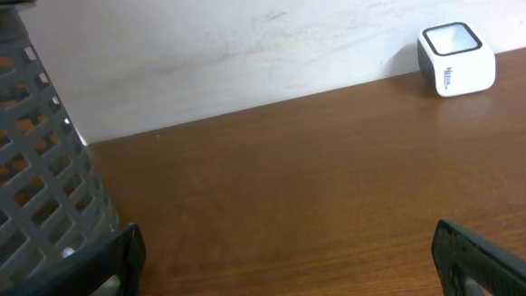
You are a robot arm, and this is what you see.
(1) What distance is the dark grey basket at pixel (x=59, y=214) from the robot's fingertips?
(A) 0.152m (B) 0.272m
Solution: (B)
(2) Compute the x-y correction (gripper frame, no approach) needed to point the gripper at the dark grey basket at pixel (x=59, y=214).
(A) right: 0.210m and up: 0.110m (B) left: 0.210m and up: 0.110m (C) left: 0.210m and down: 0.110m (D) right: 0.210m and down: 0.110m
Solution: (C)
